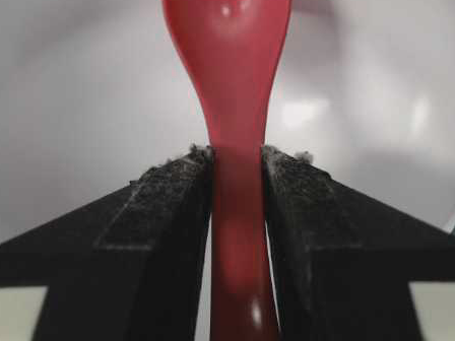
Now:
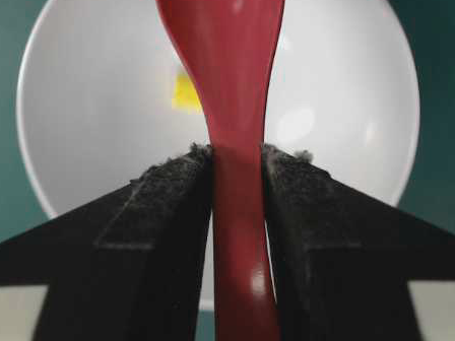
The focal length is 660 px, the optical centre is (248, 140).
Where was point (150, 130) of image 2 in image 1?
[117, 97]
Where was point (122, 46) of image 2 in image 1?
out of view
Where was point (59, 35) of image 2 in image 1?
out of view
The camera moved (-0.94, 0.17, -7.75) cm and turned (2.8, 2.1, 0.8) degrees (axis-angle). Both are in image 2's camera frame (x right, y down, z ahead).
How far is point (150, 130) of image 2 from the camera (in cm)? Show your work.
In image 1: (117, 97)
Lens distortion: small
Without the rotation = (117, 97) rotated by (-2.8, -2.1, -0.8) degrees = (92, 131)
Shift in x = 92 - 150 = -58 px
Pixels from centre = 92 - 248 = -156 px
Depth = (focal length · move right - pixels from centre · move ahead) / shift = (660 · (-0.94) - (-156) · (-7.75)) / (-58) = (-620.4 - 1209) / (-58) = -1829.4 / (-58) = 31.5 cm
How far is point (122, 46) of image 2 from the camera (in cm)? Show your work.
In image 1: out of view, so can't triangulate
Estimated depth ≈ 29.8 cm
